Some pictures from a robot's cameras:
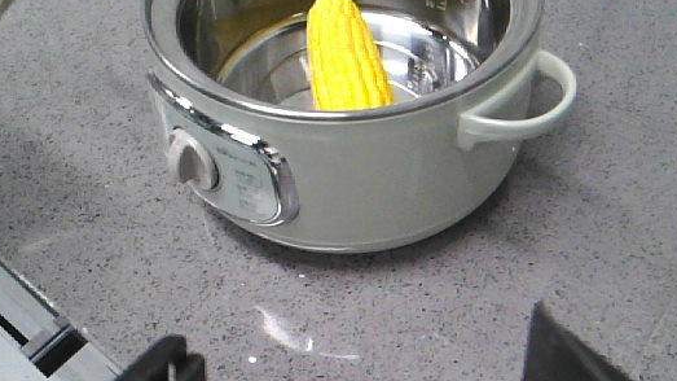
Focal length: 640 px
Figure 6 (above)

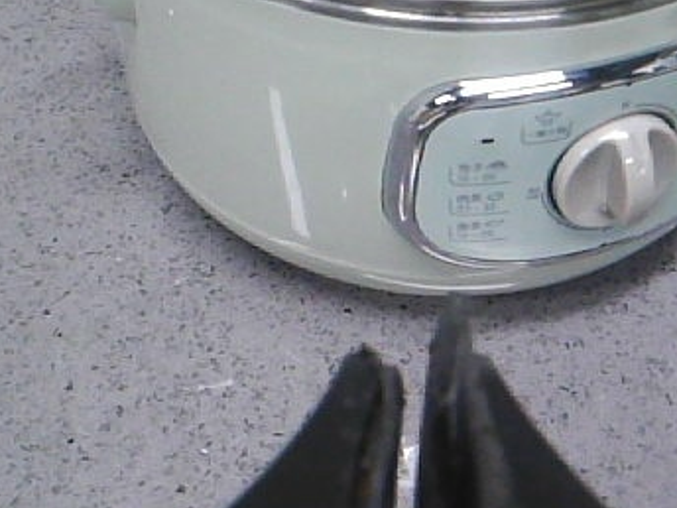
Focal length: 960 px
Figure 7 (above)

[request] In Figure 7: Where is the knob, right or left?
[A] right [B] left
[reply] [A]
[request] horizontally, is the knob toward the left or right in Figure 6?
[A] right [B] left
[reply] [B]
